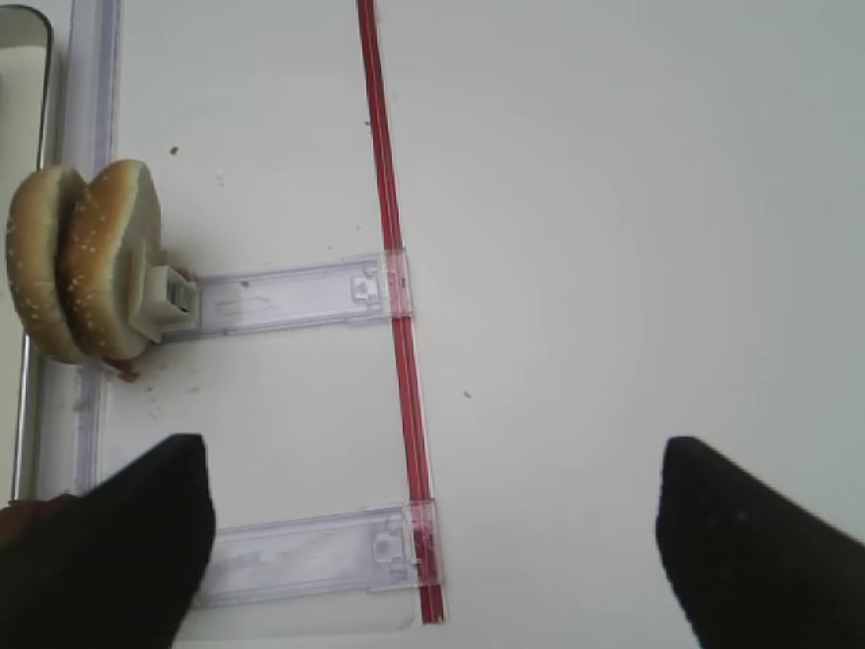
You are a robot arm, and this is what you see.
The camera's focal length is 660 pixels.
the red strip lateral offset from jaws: 16 mm left
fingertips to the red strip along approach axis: 223 mm
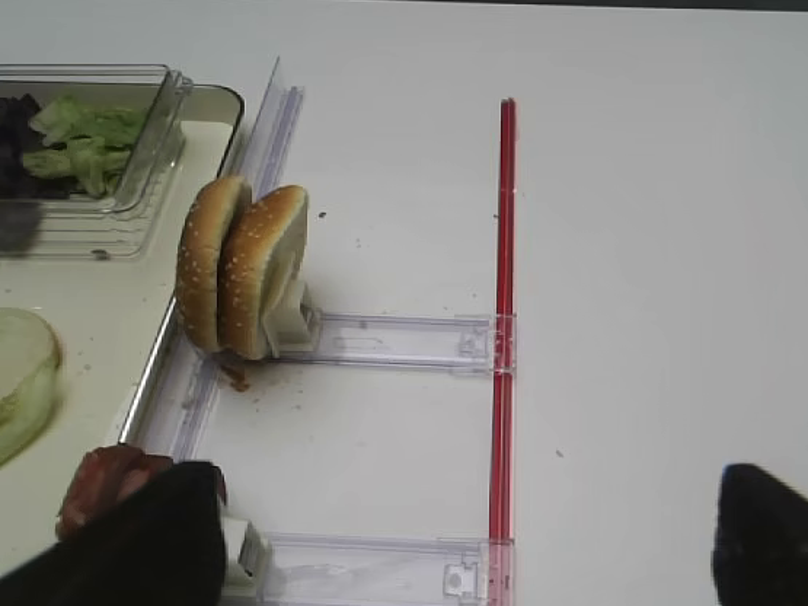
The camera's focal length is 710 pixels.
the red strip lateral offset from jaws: 17 mm right
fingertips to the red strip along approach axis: 202 mm
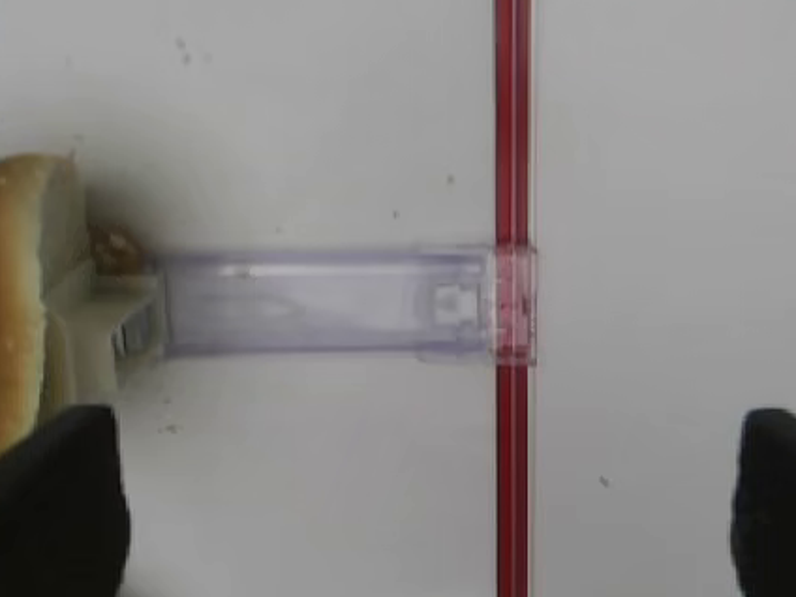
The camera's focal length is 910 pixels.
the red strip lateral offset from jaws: 29 mm right
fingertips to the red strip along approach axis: 146 mm
